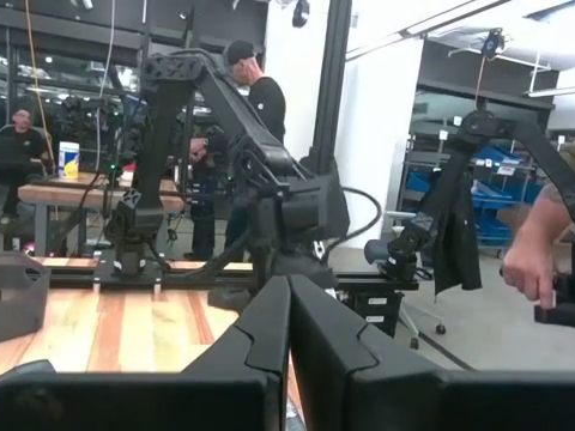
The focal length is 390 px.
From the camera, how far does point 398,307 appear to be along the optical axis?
0.897 meters

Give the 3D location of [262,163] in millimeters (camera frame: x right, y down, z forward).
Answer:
(-32, -66, 493)

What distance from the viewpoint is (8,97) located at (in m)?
3.865

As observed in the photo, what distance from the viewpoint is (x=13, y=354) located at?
0.442m

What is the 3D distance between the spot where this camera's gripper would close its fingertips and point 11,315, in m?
0.519

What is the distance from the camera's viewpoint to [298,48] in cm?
466.0

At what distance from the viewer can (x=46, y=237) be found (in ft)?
6.224

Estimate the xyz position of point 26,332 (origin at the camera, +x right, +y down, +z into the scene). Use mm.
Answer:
(-350, 157, 489)

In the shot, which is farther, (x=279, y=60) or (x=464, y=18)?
(x=279, y=60)

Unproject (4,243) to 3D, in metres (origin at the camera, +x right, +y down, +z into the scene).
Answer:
(-1.766, 0.176, 2.262)

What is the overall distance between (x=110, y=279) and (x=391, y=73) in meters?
3.953

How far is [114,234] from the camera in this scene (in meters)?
0.690

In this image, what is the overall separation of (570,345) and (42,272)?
3404 mm

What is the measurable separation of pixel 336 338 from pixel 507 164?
5747mm

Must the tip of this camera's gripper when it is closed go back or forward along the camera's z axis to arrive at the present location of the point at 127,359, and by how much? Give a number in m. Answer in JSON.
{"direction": "forward", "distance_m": 0.361}

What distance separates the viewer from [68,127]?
395.8 cm

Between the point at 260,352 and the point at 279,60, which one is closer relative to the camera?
the point at 260,352

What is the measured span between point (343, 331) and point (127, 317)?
23.08 inches

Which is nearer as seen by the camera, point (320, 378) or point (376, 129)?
point (320, 378)

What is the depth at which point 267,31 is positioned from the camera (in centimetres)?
464.5

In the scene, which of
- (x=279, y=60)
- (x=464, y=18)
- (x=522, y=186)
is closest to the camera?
(x=464, y=18)

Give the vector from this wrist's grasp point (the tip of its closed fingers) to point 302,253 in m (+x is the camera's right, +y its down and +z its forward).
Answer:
(0.017, 0.028, 0.392)

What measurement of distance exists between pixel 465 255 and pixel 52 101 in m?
4.216

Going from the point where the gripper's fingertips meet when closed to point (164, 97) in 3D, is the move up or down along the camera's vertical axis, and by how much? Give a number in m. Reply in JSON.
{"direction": "up", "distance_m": 0.211}

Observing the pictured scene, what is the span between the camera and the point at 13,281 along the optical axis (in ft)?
1.864

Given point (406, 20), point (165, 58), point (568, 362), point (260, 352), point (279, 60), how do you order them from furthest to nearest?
point (279, 60) > point (406, 20) > point (568, 362) > point (165, 58) > point (260, 352)

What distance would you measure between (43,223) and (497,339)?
2.953 meters
